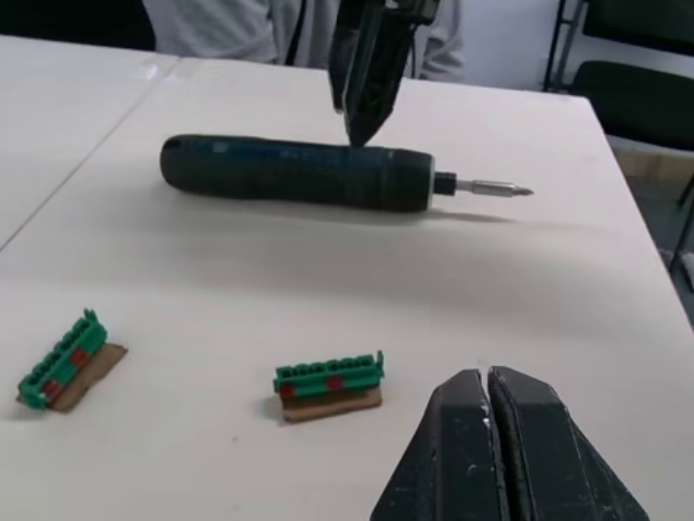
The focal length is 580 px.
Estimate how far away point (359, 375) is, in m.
0.25
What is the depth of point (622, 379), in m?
0.29
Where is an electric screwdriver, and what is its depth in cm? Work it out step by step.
Position in the image: (211, 166)
Endpoints: (160, 161), (530, 190)
Size in pixels = sqrt((530 - 160)**2 + (190 - 161)**2) = 371 px
Real size ~ 24.3 cm
Distance from the camera = focal length * real size / size in pixels = 580 * 24.3 / 371 = 38.0 cm
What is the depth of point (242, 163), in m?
0.35
